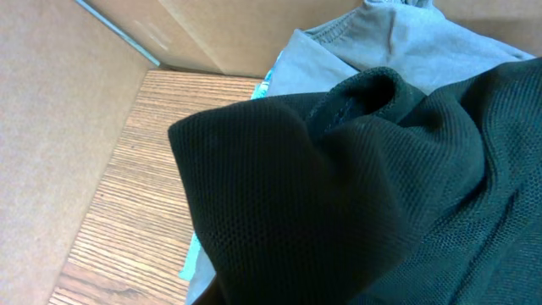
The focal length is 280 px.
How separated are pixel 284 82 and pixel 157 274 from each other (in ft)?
0.758

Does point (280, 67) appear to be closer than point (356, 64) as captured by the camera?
No

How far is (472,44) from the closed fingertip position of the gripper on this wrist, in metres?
0.162

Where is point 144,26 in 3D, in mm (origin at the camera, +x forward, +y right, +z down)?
(296, -138, -137)

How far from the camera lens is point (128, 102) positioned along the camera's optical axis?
0.361 metres

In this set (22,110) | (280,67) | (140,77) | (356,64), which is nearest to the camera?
(356,64)

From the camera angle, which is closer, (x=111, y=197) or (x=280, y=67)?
(x=280, y=67)

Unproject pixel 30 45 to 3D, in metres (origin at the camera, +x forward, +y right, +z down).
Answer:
(0.249, -0.221, -0.099)

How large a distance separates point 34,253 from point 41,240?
1.4 cm

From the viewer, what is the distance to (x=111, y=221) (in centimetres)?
31.6

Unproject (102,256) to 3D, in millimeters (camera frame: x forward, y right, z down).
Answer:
(304, -189, 115)

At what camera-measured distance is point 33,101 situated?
260 millimetres

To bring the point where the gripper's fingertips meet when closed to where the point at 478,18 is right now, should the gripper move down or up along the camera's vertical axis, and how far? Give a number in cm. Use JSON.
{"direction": "up", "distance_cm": 11.6}

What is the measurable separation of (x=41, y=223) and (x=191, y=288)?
0.651 ft

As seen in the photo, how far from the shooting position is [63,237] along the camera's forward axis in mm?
310

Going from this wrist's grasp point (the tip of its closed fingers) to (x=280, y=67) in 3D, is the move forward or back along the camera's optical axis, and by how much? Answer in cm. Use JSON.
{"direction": "forward", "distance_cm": 11.3}

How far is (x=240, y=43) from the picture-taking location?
26.6cm

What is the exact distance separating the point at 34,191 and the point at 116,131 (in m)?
0.109

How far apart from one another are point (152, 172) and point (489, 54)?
0.323 m

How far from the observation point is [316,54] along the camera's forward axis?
19.5cm

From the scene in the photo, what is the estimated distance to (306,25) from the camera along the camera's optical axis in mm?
214

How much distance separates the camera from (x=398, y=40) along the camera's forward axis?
16.3 cm

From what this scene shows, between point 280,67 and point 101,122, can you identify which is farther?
point 101,122

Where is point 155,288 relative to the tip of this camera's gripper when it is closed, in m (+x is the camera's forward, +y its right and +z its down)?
(0.182, -0.117, 0.104)

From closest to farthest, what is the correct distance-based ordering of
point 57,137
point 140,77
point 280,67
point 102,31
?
1. point 280,67
2. point 57,137
3. point 102,31
4. point 140,77

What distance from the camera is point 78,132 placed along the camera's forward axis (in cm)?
30.6

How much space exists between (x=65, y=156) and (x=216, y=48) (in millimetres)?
202
